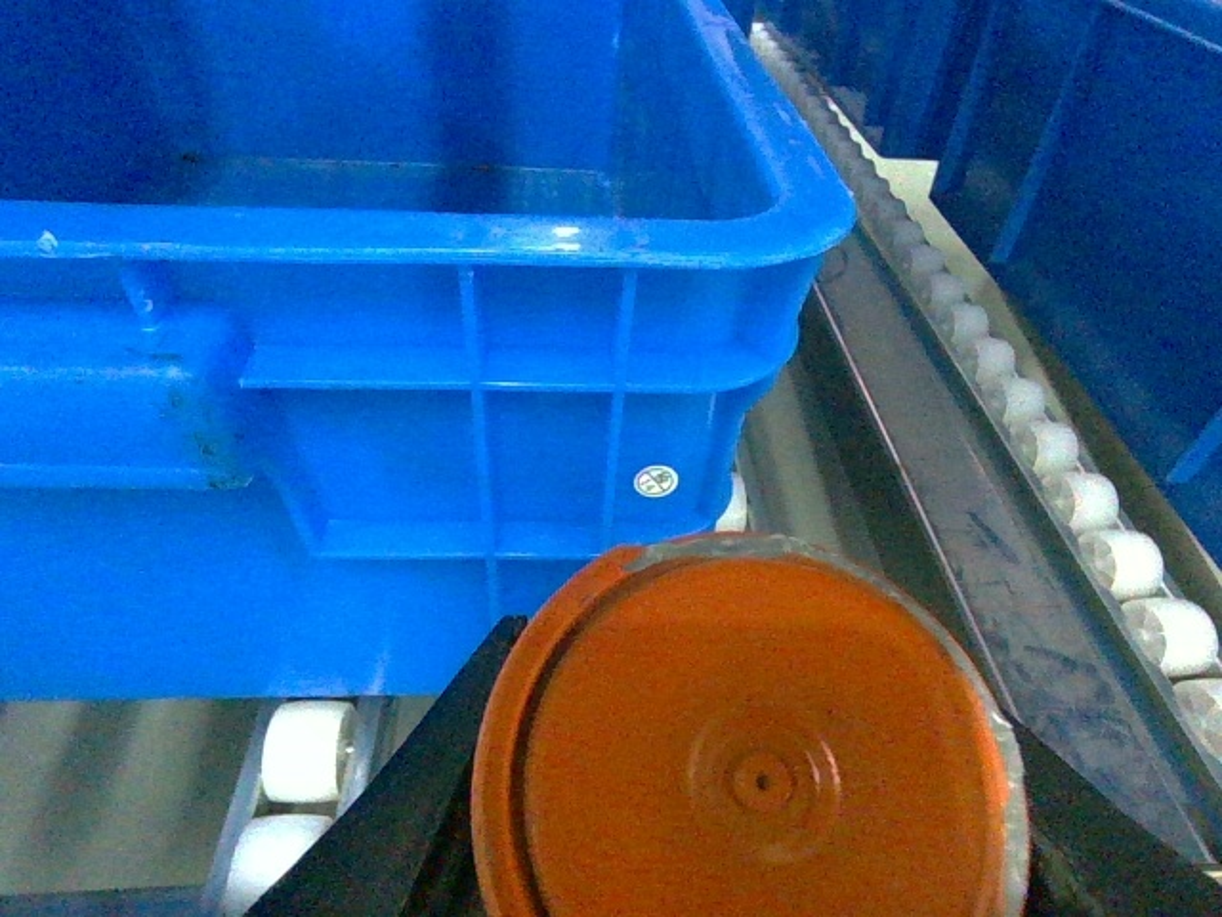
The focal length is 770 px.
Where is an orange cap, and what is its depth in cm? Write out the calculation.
Pixel: (743, 736)
Endpoints: (482, 725), (1009, 725)
Apparent size = 1009 - 482 = 527 px
Actual size ≈ 4.5 cm
Distance = focal length * actual size / apparent size = 770 * 4.5 / 527 = 6.6 cm
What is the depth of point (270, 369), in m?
0.130
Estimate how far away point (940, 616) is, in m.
0.276
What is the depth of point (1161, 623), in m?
0.293
